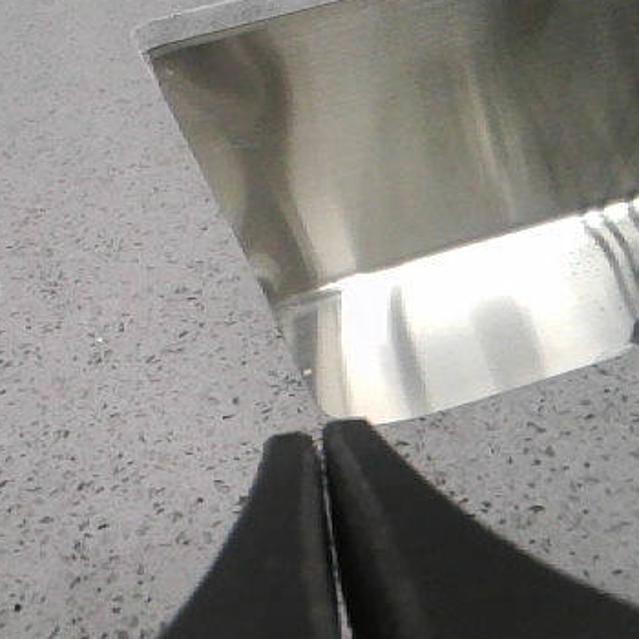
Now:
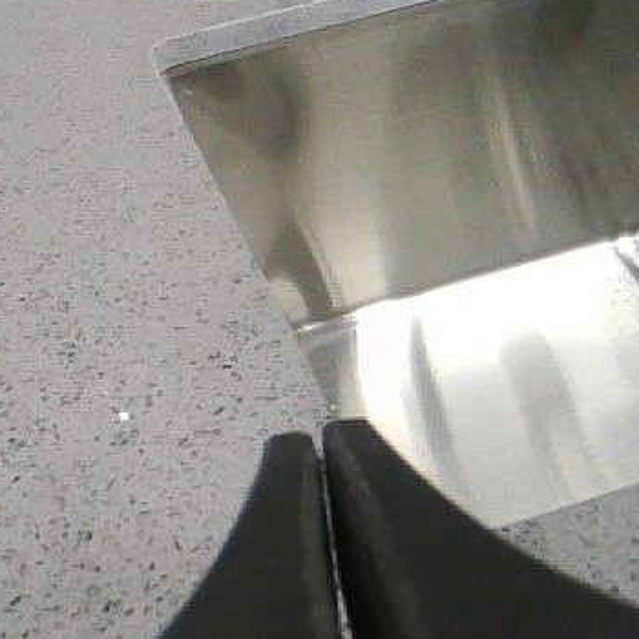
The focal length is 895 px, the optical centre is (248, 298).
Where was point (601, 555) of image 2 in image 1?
[501, 435]
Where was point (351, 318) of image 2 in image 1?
[333, 288]
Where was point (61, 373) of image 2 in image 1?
[43, 306]
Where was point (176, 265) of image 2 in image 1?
[149, 216]
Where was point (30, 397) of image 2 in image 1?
[15, 326]
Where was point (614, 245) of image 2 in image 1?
[582, 219]
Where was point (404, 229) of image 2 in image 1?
[380, 205]
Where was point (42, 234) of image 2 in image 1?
[29, 192]
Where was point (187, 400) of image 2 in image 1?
[155, 326]
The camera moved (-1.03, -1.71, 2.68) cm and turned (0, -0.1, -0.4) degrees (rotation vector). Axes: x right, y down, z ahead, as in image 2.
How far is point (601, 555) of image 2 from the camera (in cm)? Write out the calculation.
Match in image 1: (501, 435)
Lens distortion: small
With the camera's turn undone = (501, 435) rotated by (0, 0.1, 0.4) degrees = (502, 437)
Disparity in y = 437 - 555 = -118 px
Pixels from centre = 437 - 298 = 139 px
Depth = (focal length * move down - pixels from centre * move ahead) / disparity = (895 * (-1.71) - 139 * 2.68) / (-118) = (-1530.45 - 372.52) / (-118) = -1902.97 / (-118) = 16.1 cm
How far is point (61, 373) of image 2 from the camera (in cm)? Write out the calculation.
Match in image 1: (43, 306)
Lens distortion: small
With the camera's turn undone = (43, 306) rotated by (0, 0.1, 0.4) degrees = (45, 305)
Disparity in y = 305 - 373 = -68 px
Pixels from centre = 305 - 298 = 7 px
Depth = (focal length * move down - pixels from centre * move ahead) / disparity = (895 * (-1.71) - 7 * 2.68) / (-68) = (-1530.45 - 18.76) / (-68) = -1549.21 / (-68) = 22.8 cm
